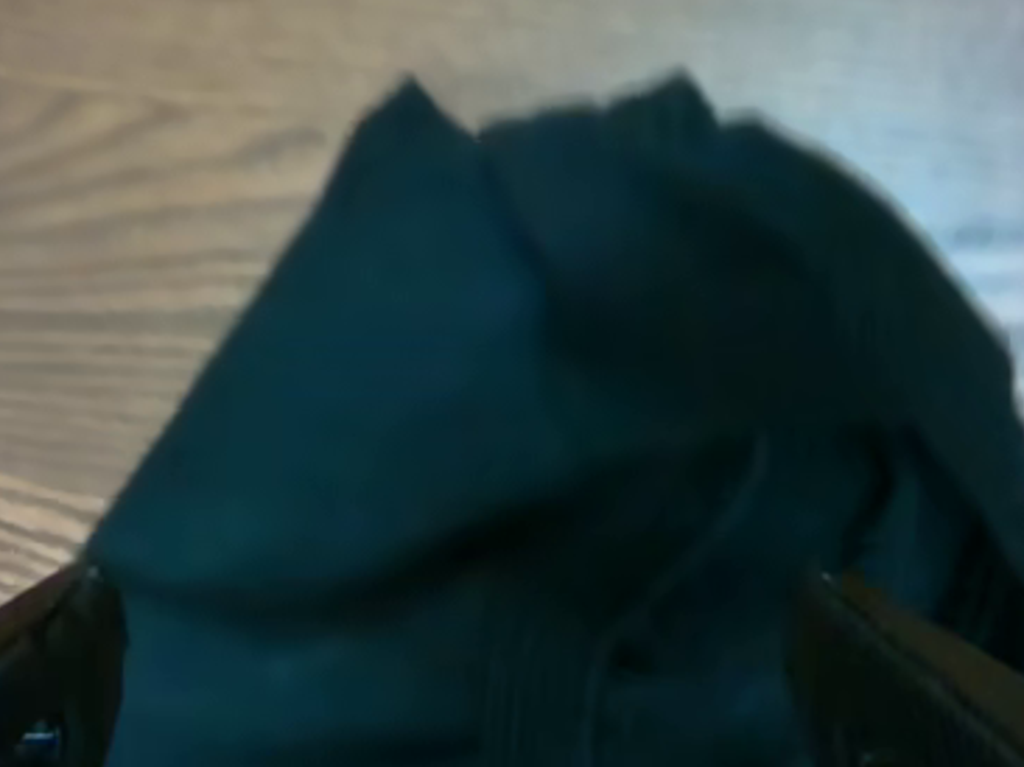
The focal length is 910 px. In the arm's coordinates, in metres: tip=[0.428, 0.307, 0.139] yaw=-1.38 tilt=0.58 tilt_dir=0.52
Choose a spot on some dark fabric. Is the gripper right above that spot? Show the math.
Dark fabric: pixel (608, 384)
Going straight down, the gripper lands at: (572, 485)
Gap right in the image ≈ 0.010 m
Gap up in the image ≈ 0.025 m
Image right, in the arm's axes = (cos(yaw), sin(yaw)) = (cos(-1.38), sin(-1.38)) = (0.190, -0.982)
Image up, in the arm's axes = (-sin(yaw), cos(yaw)) = (0.982, 0.190)
Move = gap right × image right + gap up × image up = 0.010 × (0.190, -0.982) + 0.025 × (0.982, 0.190) = (0.026, -0.005) m
New position = tip + move = (0.428, 0.307) + (0.026, -0.005) = (0.454, 0.302) m
Distance to move = √(0.026² + (-0.005)²) = 0.026 m
Lined up (within 0.02 m)? 0.026 ≥ 0.02, so no
